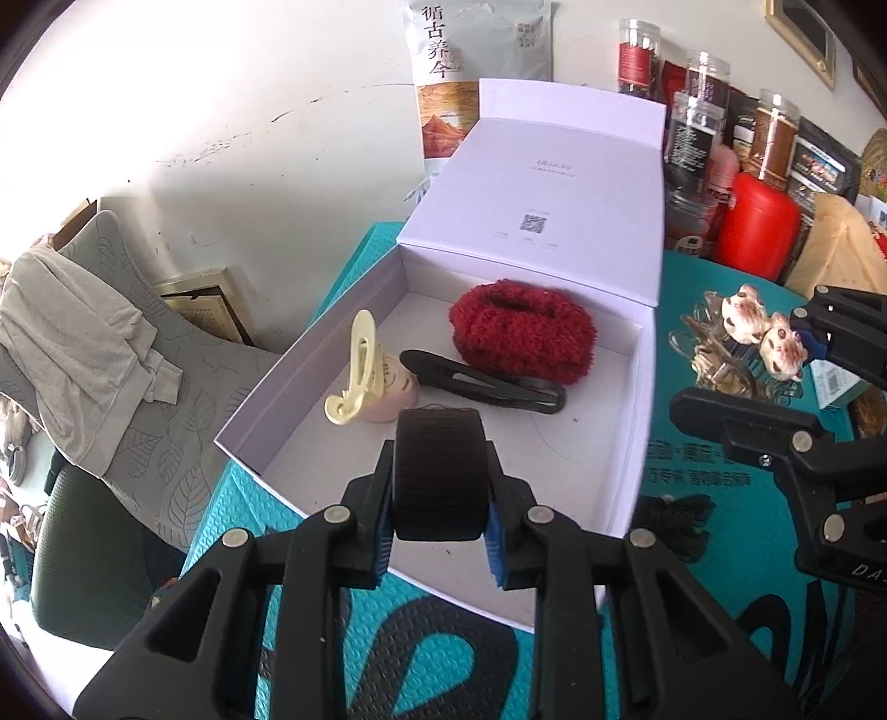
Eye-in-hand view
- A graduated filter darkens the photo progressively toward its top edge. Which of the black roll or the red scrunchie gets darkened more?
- the red scrunchie
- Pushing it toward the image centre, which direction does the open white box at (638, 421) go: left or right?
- left
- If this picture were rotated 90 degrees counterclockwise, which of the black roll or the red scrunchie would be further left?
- the red scrunchie
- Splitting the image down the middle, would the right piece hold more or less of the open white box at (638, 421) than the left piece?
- more
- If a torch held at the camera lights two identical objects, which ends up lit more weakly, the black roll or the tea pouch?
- the tea pouch
